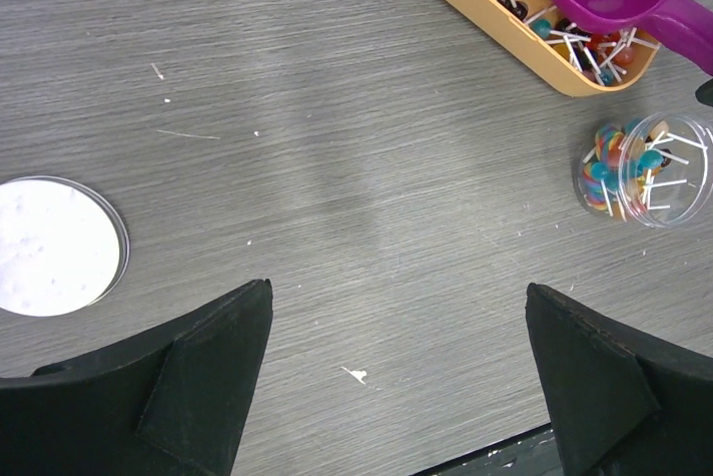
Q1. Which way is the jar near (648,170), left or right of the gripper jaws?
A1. right

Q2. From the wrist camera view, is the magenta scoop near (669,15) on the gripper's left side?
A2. no

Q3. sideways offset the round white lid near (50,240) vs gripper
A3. left: 0.209 m

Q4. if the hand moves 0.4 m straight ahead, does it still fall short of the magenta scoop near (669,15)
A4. no

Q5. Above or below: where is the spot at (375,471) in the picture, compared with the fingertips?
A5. below

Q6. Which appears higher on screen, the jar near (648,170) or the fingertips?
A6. the jar near (648,170)

